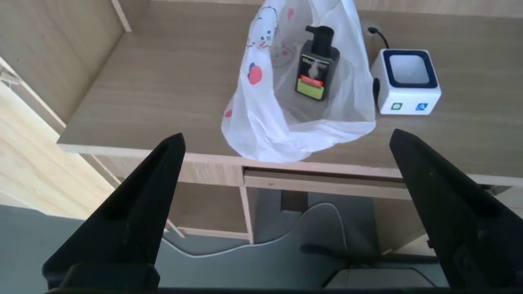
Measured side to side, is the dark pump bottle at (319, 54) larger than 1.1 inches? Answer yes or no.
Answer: Yes
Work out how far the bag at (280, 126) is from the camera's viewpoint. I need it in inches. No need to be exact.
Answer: 14
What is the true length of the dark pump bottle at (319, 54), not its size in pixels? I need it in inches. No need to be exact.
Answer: 5
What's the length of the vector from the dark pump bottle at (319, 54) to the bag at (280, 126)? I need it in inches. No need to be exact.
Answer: 7
